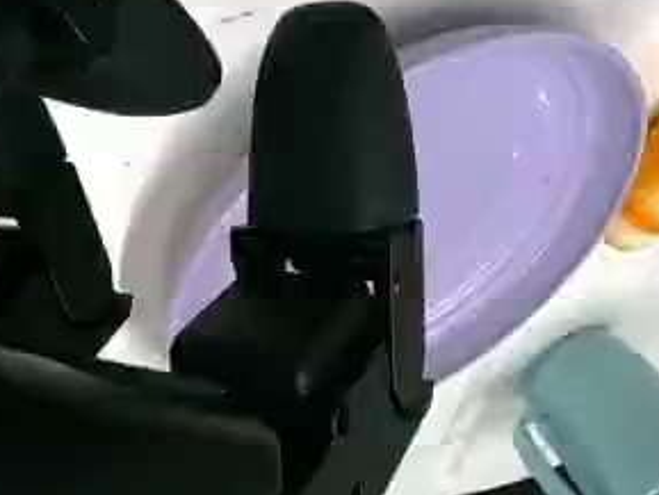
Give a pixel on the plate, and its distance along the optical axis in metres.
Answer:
[534, 169], 0.356 metres

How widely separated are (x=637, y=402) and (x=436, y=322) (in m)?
0.148

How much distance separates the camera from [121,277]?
286mm

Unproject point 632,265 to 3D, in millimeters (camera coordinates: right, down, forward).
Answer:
(159, 9, 475)

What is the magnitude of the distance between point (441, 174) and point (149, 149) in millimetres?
121

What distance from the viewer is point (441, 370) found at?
1.277 feet

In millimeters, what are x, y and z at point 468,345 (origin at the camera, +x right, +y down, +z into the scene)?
(60, 43, 394)

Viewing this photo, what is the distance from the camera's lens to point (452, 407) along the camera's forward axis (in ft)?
1.602

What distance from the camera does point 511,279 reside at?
0.389 m

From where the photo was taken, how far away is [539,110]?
328 millimetres

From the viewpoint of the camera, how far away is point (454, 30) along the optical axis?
280mm

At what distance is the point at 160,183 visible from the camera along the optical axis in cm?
26.6

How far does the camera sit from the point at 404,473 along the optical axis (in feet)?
1.685
